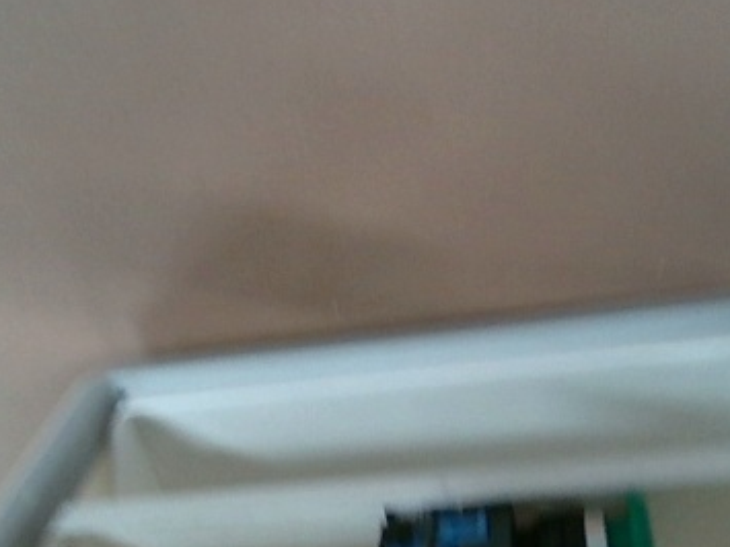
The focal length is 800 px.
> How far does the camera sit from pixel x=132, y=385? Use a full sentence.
The camera sees pixel x=132, y=385 at a depth of 32cm.
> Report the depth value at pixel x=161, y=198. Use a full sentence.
Pixel x=161, y=198 lies at roughly 31cm from the camera.
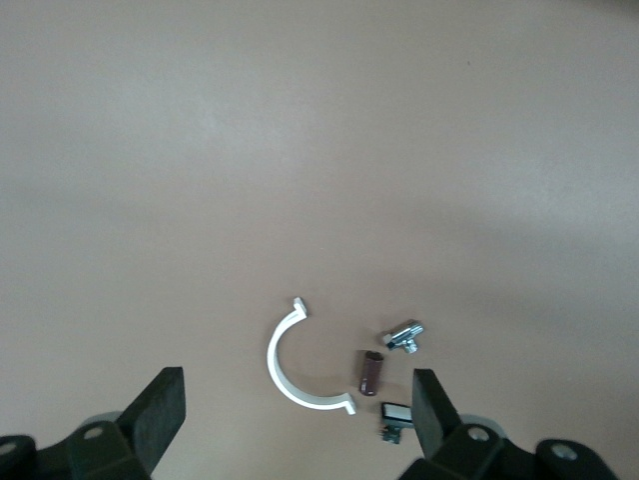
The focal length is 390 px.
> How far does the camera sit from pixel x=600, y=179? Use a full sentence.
The camera sees pixel x=600, y=179 at a depth of 53cm.
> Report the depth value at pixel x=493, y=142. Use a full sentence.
Pixel x=493, y=142 lies at roughly 53cm from the camera.
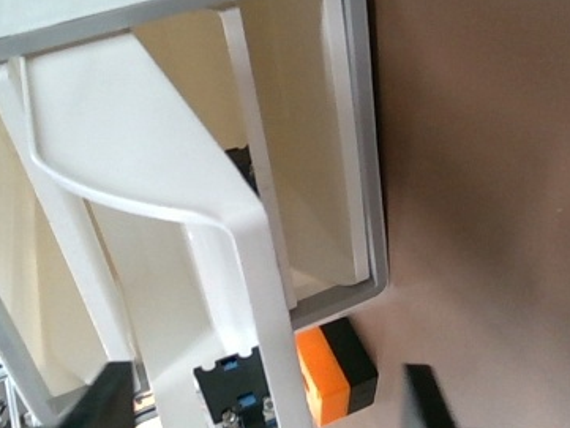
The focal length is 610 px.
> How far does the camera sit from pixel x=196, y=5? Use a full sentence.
The camera sees pixel x=196, y=5 at a depth of 35cm.
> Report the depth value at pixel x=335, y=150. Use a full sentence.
Pixel x=335, y=150 lies at roughly 48cm from the camera.
